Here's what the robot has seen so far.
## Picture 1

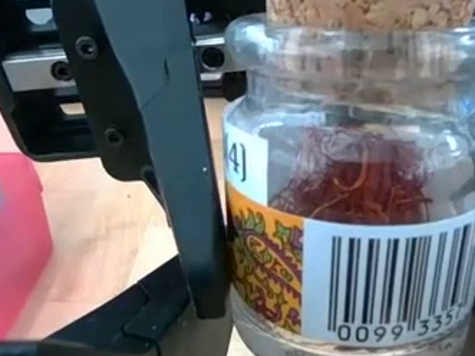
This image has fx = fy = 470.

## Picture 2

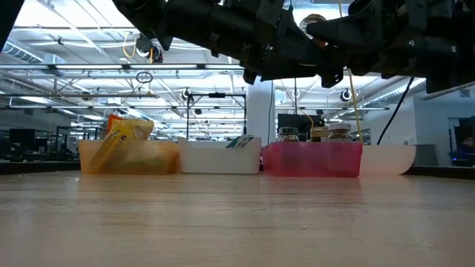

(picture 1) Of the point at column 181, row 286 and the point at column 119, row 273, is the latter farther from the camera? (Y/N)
Y
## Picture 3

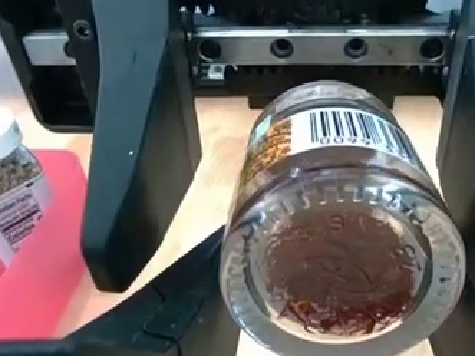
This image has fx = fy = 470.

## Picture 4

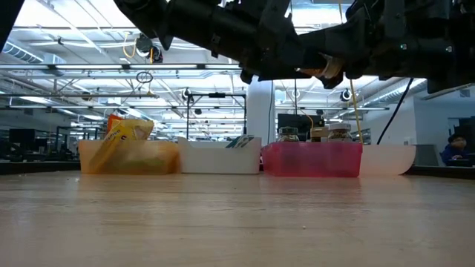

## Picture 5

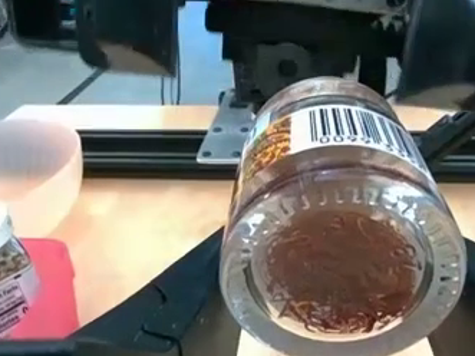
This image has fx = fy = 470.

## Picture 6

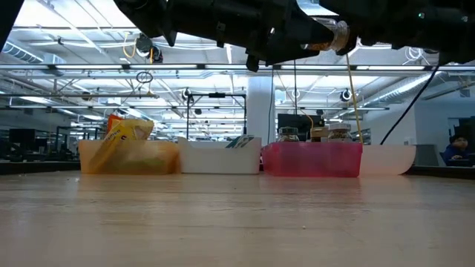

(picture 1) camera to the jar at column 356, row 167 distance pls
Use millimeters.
63
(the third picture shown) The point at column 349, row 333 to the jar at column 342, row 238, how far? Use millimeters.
16
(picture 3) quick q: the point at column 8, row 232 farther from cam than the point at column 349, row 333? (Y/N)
Y
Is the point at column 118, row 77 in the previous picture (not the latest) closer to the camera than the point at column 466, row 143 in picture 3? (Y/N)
N
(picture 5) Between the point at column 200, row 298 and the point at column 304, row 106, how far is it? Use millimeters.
39
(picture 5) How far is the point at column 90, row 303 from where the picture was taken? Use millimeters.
356
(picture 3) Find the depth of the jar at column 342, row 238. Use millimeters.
67
